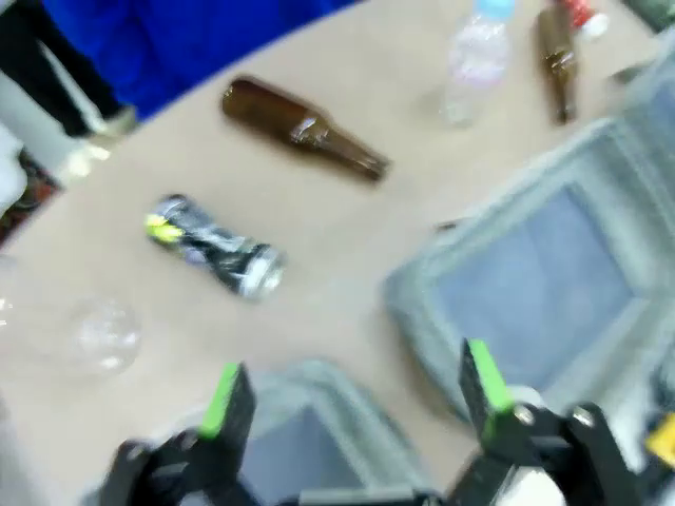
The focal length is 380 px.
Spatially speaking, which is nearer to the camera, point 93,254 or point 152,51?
point 93,254

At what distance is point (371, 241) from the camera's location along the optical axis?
37.5 centimetres

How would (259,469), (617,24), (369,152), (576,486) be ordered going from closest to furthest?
1. (576,486)
2. (259,469)
3. (369,152)
4. (617,24)

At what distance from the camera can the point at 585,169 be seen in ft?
1.18

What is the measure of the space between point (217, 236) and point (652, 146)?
0.49 metres

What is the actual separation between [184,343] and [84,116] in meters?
1.29

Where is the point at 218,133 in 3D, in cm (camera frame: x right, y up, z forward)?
(-13.6, 14.3, 40.8)

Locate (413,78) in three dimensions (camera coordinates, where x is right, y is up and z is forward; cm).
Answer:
(9.2, 21.8, 42.3)

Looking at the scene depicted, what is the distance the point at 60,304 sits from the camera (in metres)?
0.36

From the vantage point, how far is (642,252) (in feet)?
1.11

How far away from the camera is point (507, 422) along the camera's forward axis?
9.1cm

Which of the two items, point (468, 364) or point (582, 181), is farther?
point (582, 181)

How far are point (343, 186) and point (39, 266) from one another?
384 millimetres

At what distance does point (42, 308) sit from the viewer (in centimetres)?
35.9

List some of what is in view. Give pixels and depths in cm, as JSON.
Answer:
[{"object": "black can", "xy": [213, 248], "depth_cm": 32.6}]

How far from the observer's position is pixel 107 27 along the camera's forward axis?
39.3 centimetres

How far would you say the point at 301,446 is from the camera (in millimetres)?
323

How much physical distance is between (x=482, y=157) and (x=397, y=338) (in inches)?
8.64
